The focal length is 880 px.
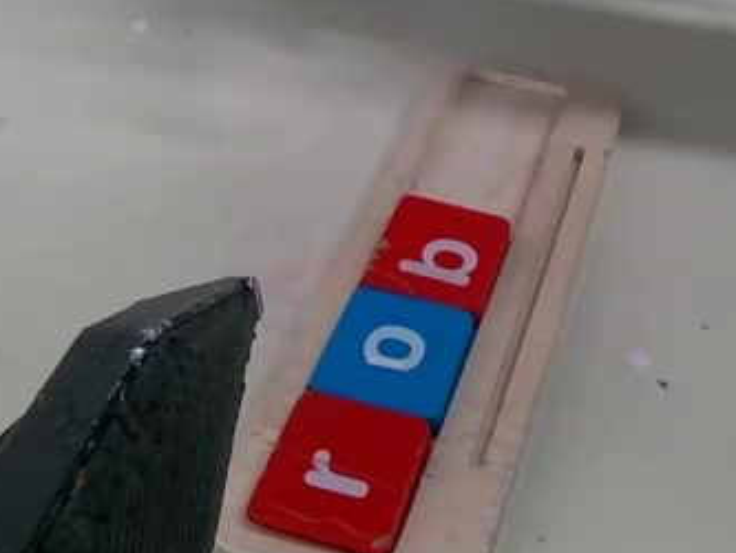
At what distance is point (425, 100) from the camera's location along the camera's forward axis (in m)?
0.263

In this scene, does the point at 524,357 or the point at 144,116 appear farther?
the point at 144,116

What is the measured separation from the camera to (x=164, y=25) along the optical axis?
29.2 centimetres

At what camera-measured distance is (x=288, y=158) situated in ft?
0.826

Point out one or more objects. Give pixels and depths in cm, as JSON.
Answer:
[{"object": "wooden tray", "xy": [535, 186], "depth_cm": 23.7}]

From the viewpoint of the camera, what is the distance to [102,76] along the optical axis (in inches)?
10.90

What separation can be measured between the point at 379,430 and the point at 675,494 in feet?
0.213

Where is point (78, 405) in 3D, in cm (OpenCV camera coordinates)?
(-2.2, 1.0, 7.2)

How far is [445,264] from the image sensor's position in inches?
8.53

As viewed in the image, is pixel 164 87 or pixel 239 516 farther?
pixel 164 87

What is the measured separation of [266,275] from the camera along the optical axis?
0.739ft

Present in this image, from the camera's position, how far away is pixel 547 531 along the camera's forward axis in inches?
7.04

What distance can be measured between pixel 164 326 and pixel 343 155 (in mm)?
175

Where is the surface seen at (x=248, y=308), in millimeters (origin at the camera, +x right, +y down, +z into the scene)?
(-13, 4, 101)

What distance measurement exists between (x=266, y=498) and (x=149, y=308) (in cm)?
10.4

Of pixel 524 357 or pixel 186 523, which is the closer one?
pixel 186 523

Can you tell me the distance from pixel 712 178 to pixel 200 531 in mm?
197

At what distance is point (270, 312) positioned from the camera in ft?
0.714
